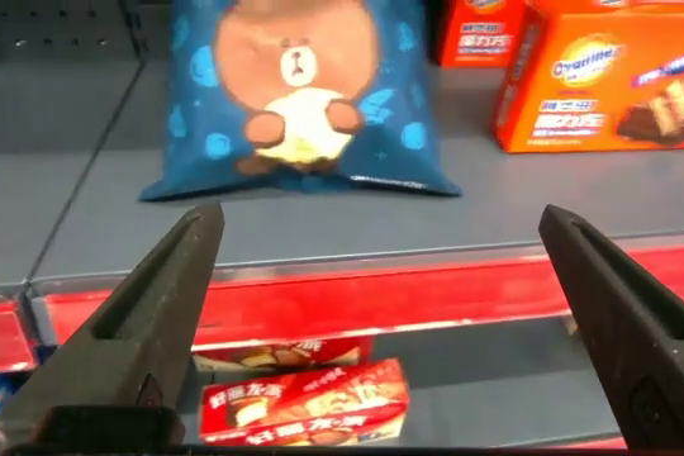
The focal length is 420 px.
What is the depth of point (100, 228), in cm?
24.8
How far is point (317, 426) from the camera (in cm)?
50.1
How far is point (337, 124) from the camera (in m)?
0.23
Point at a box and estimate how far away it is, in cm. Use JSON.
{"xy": [338, 405], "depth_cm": 50.3}
